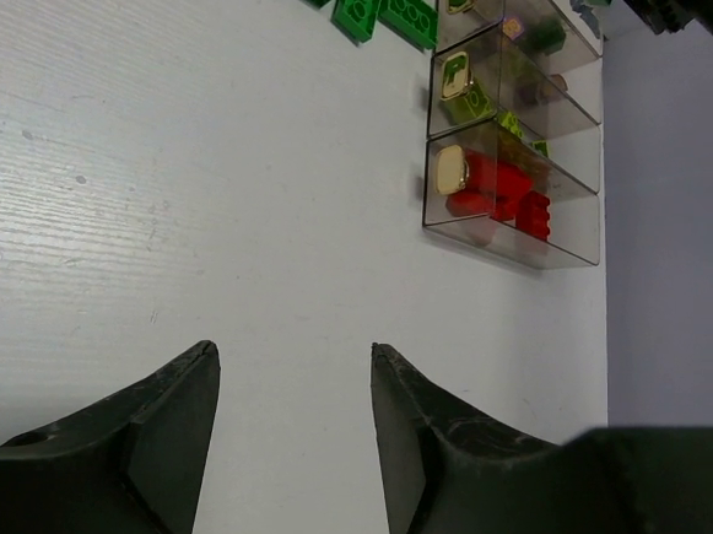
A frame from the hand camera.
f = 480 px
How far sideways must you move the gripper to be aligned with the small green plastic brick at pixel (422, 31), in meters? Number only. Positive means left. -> -0.10
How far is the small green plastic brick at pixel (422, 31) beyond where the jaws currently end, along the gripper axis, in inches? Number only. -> 14
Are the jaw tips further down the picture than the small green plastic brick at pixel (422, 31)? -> yes
